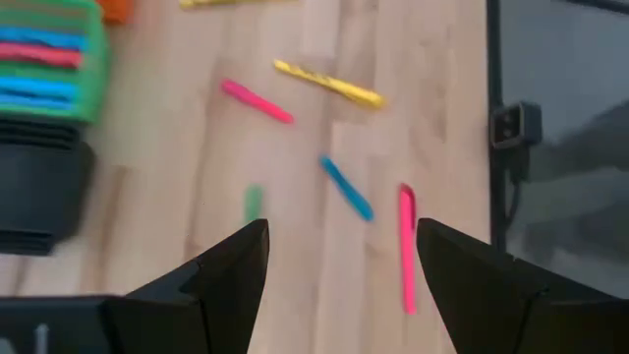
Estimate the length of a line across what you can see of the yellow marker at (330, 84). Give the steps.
Physical size ≈ 13.4 cm
Opposite edges: (274, 65), (383, 103)
Size in pixels = √((383 - 274)² + (103 - 65)²) = 115 px
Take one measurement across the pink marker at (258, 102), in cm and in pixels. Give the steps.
Physical size ≈ 8.8 cm
Opposite edges: (222, 82), (291, 122)
Size in pixels = √((291 - 222)² + (122 - 82)²) = 80 px
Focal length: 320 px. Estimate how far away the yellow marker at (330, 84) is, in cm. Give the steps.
Distance from the camera = focal length × physical size / size in pixels = 320 × 13.4 / 115 = 37.3 cm
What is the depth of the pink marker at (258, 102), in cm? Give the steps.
Distance from the camera = focal length × physical size / size in pixels = 320 × 8.8 / 80 = 35.2 cm
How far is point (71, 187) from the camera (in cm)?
29.5
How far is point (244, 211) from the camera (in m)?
0.33
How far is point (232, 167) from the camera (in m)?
0.34
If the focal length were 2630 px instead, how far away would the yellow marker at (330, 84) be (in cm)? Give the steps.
Distance from the camera = focal length × physical size / size in pixels = 2630 × 13.4 / 115 = 306.5 cm
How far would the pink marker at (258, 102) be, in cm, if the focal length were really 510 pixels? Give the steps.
Distance from the camera = focal length × physical size / size in pixels = 510 × 8.8 / 80 = 56.1 cm
